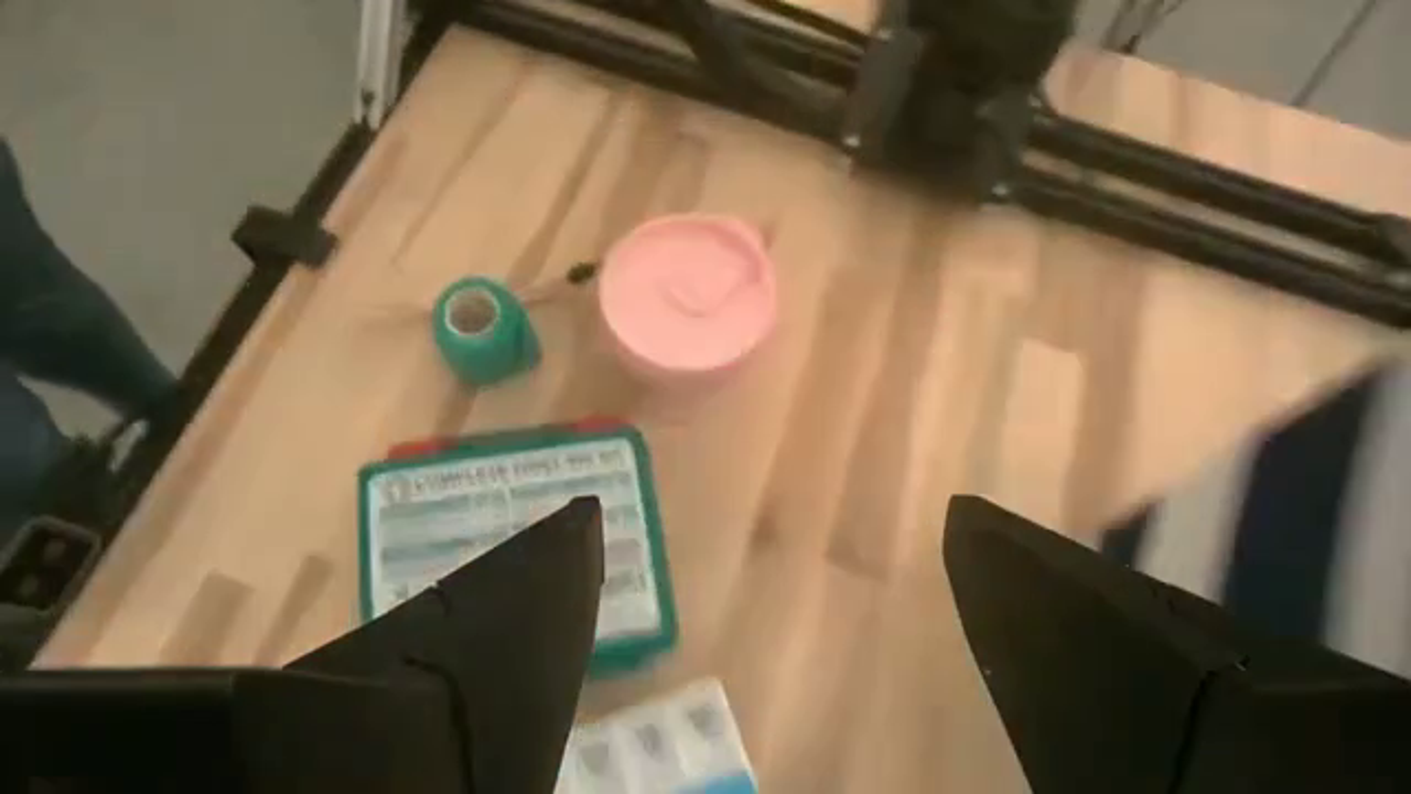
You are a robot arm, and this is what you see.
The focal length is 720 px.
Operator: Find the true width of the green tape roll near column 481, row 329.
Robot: Approx. 5.1 centimeters.
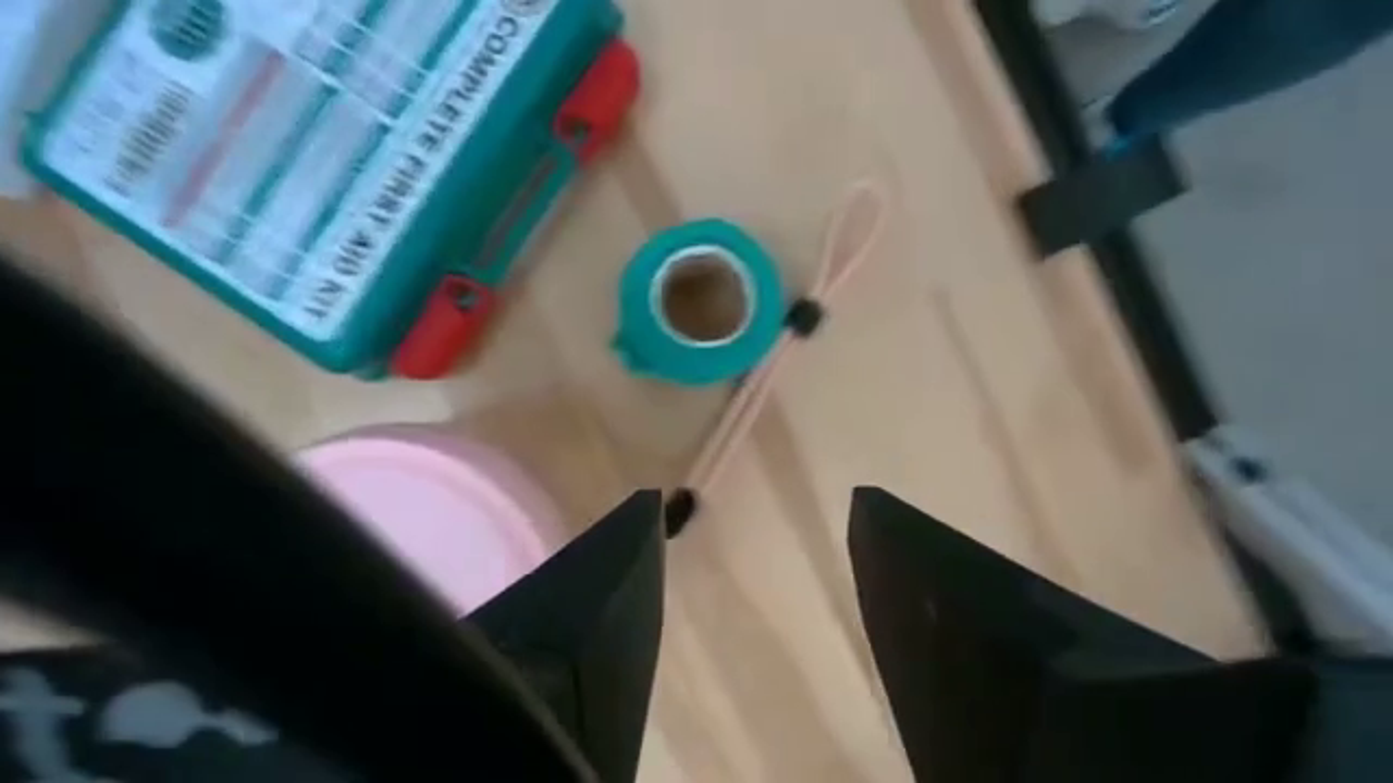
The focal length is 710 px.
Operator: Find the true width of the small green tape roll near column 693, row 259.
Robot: Approx. 4.7 centimeters.
